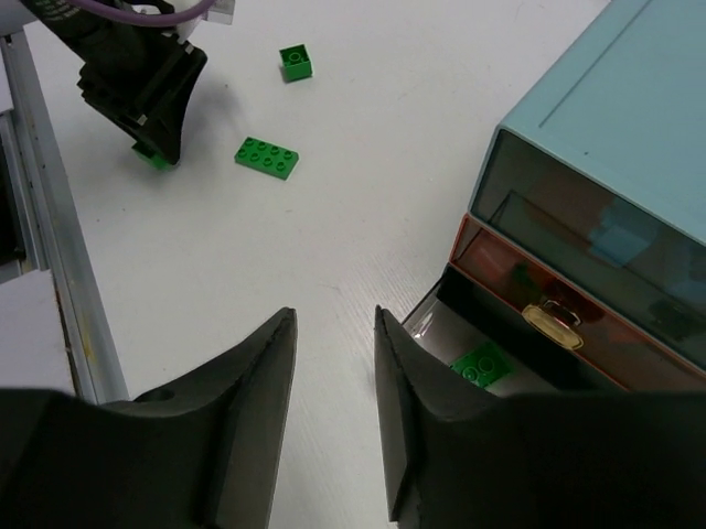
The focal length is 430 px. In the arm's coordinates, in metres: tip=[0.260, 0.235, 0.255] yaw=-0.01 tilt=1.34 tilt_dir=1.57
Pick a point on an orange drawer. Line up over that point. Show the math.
Orange drawer: pixel (641, 364)
Going straight down, the gripper lands at: (355, 414)
Error right in the image ≈ 0.171 m
Error up in the image ≈ 0.011 m
Image right, in the arm's axes = (cos(yaw), sin(yaw)) = (cos(-0.01), sin(-0.01)) = (1.000, -0.010)
Image up, in the arm's axes = (-sin(yaw), cos(yaw)) = (0.010, 1.000)
Move = error right × image right + error up × image up = 0.171 × (1.000, -0.010) + 0.011 × (0.010, 1.000) = (0.171, 0.009) m
Goal = tip + move = (0.260, 0.235) + (0.171, 0.009) = (0.431, 0.244) m
Length of the move = √(0.171² + 0.009²) = 0.171 m
Already lined up (within 0.02 m)? 0.171 ≥ 0.02, so no
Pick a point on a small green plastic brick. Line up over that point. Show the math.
Small green plastic brick: pixel (258, 154)
Going straight down, the gripper lands at: (355, 414)
Error right in the image ≈ -0.106 m
Error up in the image ≈ 0.265 m
Image right, in the arm's axes = (cos(yaw), sin(yaw)) = (cos(-0.01), sin(-0.01)) = (1.000, -0.010)
Image up, in the arm's axes = (-sin(yaw), cos(yaw)) = (0.010, 1.000)
Move = error right × image right + error up × image up = -0.106 × (1.000, -0.010) + 0.265 × (0.010, 1.000) = (-0.103, 0.266) m
Goal = tip + move = (0.260, 0.235) + (-0.103, 0.266) = (0.157, 0.501) m
Length of the move = √((-0.103)² + 0.266²) = 0.285 m
Already lined up (within 0.02 m)? 0.285 ≥ 0.02, so no
